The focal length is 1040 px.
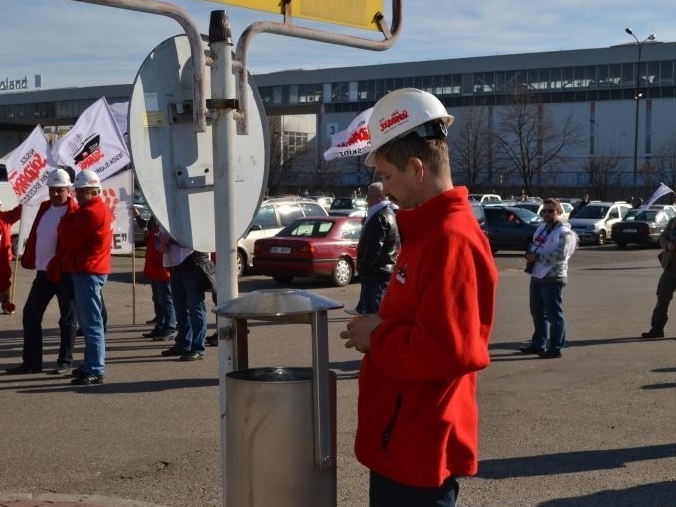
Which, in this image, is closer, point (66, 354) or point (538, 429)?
point (538, 429)

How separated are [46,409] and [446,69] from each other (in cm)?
7349

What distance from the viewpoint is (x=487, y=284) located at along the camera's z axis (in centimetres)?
313

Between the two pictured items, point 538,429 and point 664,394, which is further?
point 664,394

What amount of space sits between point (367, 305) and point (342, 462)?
3.31 m

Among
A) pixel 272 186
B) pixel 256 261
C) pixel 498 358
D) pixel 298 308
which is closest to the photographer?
pixel 298 308

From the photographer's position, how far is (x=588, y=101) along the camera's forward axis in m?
75.0

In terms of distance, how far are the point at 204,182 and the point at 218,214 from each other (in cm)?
18

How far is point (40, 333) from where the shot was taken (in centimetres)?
1045

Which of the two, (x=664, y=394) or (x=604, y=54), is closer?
(x=664, y=394)

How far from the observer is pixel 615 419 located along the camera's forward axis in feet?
27.2

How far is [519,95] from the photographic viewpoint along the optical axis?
7069 centimetres

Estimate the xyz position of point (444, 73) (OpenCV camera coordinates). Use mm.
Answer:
(8228, -13891, 79706)

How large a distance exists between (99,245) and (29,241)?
146 centimetres

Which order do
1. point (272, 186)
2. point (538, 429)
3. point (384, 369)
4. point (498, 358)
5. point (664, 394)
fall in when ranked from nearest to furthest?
point (384, 369)
point (538, 429)
point (664, 394)
point (498, 358)
point (272, 186)

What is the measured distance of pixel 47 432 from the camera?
25.6ft

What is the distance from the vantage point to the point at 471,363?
3.00 metres

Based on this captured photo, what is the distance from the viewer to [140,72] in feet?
13.3

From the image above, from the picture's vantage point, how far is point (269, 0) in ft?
13.9

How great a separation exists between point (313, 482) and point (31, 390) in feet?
21.6

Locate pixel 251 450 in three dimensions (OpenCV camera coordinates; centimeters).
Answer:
(-30, 68, 358)

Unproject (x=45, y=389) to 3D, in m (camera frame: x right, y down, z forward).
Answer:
(-2.69, 1.25, 9.60)

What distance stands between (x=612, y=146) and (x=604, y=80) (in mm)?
4928
